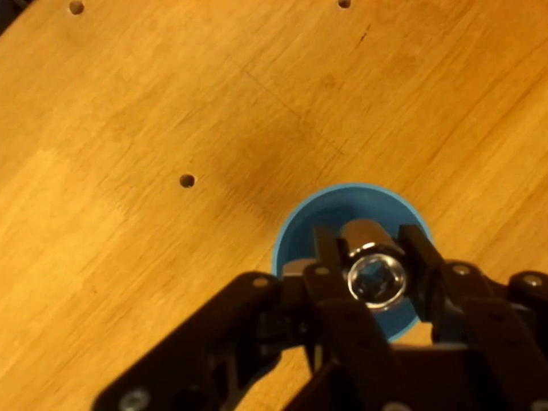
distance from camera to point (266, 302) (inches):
4.4
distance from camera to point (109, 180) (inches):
10.9
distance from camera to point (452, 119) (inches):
10.8
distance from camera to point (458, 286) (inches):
4.6
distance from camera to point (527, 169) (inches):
10.7
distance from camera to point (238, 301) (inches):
4.3
